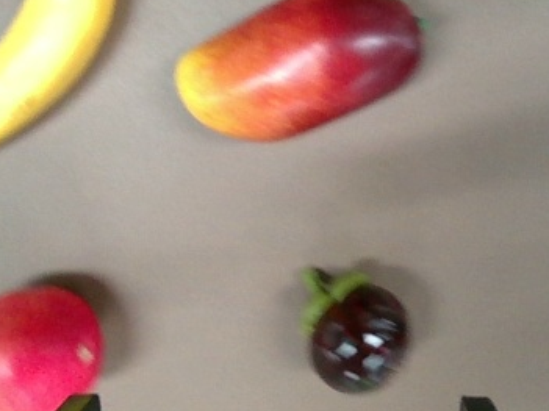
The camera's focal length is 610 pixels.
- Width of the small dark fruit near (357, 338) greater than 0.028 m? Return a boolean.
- True
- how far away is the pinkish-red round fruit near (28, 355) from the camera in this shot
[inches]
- 12.4 in.
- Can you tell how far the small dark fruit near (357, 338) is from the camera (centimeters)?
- 32.1 cm.
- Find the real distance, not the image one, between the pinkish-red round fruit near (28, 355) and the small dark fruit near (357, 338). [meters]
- 0.173 m.
